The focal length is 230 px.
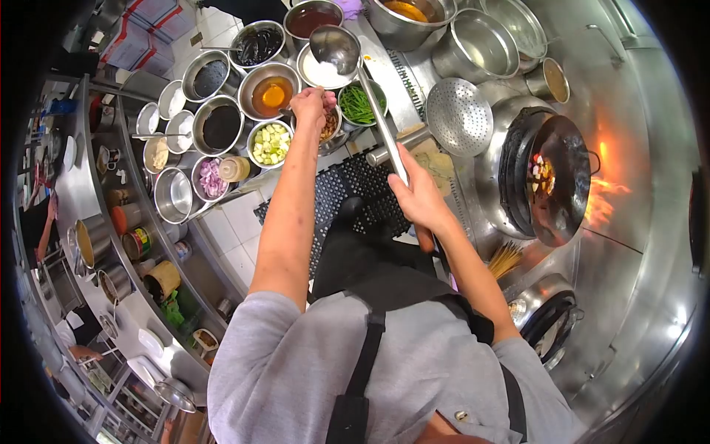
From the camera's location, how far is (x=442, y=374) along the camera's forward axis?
0.192m

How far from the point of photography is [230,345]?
201 millimetres

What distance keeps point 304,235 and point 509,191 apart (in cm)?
60.0

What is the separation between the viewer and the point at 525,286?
75.2cm

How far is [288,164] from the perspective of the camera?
384mm

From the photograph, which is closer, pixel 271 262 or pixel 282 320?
pixel 282 320

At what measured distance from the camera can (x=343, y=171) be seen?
1272mm

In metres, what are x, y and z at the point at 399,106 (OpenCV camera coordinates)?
(0.103, -0.309, 0.551)

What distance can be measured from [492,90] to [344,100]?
0.524m

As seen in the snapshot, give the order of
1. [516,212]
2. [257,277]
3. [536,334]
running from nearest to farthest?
[257,277] → [516,212] → [536,334]

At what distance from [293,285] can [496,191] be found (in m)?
0.634

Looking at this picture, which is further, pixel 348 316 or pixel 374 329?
pixel 348 316

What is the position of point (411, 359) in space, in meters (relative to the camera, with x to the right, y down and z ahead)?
(0.054, 0.149, 0.207)

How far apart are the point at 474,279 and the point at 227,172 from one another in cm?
51.8

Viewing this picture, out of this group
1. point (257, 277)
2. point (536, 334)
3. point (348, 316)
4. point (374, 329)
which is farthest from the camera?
point (536, 334)

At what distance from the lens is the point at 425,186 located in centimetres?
34.9

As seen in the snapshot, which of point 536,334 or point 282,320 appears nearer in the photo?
point 282,320

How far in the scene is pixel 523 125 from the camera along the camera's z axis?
0.516 meters

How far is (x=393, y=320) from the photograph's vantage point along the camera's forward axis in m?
0.261

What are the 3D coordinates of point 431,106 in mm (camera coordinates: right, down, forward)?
(202, -326, 566)

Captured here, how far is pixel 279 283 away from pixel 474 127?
672 mm

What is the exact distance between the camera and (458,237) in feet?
1.114

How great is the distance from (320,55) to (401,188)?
0.383m
